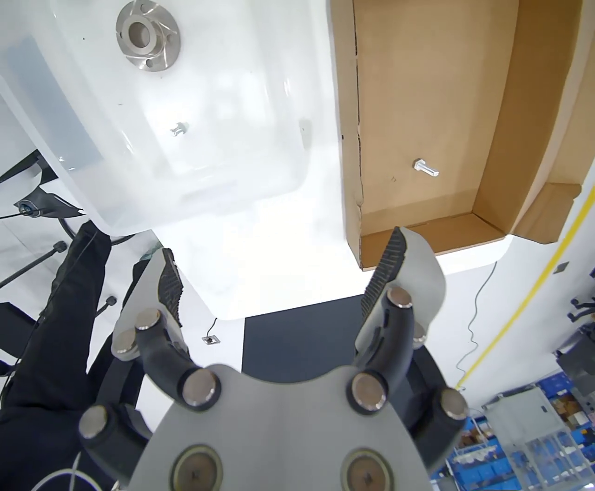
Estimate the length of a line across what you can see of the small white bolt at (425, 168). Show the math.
True span ≈ 3.4 cm
Endpoints: (414, 161), (436, 176)
Apparent span = √((436 - 414)² + (176 - 161)²) = 27 px
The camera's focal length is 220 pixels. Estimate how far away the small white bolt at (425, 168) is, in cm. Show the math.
Distance = focal length × true span / apparent span = 220 × 3.4 / 27 = 27.7 cm
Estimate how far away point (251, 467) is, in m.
0.04
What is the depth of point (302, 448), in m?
0.05
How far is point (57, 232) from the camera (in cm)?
111.5
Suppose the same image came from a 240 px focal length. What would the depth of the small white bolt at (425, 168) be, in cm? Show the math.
Distance = focal length × true span / apparent span = 240 × 3.4 / 27 = 30.2 cm
